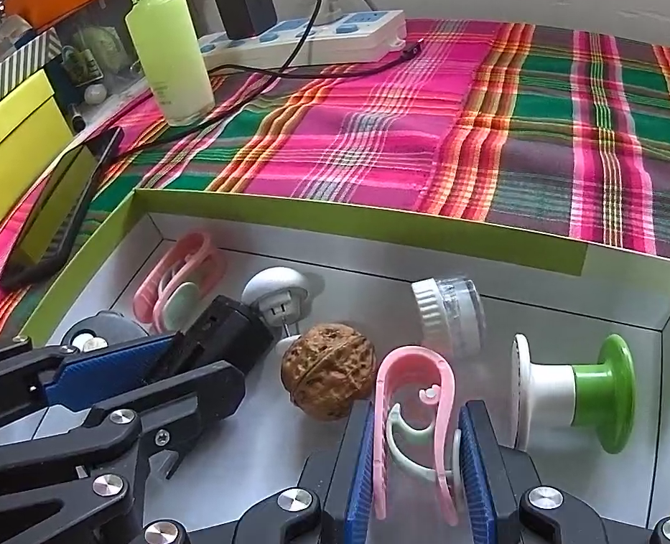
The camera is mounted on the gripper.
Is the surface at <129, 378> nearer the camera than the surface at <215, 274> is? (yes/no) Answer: yes
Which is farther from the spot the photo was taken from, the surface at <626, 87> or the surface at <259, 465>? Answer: surface at <626, 87>
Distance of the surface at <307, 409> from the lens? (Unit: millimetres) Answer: 127
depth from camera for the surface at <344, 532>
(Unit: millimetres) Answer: 70
